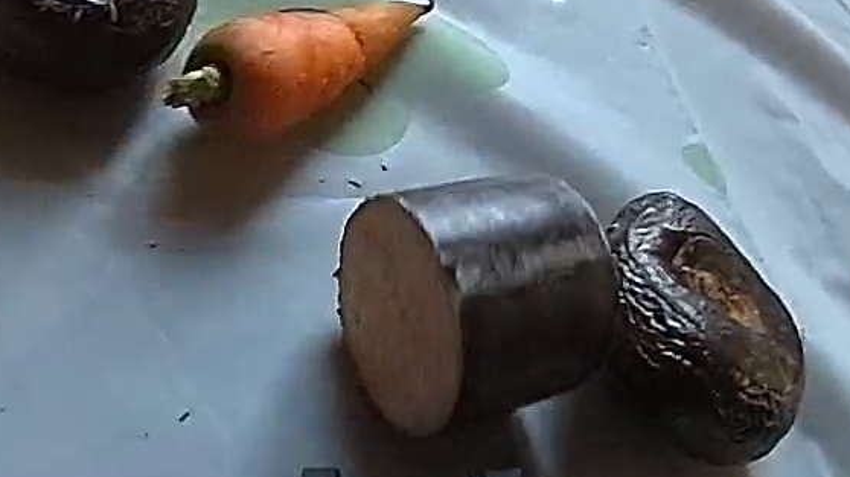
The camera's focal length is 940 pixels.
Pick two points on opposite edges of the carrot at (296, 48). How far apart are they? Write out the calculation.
Real span ≈ 1.9 cm
Endpoints: (290, 9), (308, 117)
Apparent span = √((308 - 290)² + (117 - 9)²) = 109 px
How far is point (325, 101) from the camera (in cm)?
16.1
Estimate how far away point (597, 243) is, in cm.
13.6
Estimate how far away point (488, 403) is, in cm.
12.8
